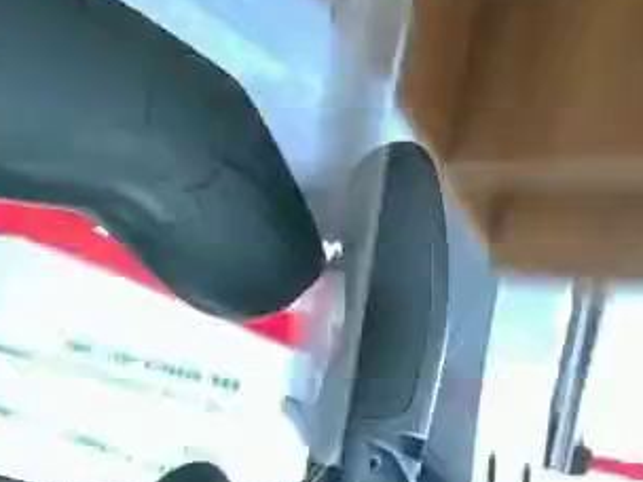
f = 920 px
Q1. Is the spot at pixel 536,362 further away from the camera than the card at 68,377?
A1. No

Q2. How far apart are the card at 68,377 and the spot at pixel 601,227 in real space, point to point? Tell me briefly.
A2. ~3.90 metres

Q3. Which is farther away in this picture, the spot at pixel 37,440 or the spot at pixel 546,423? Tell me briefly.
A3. Probably the spot at pixel 37,440.

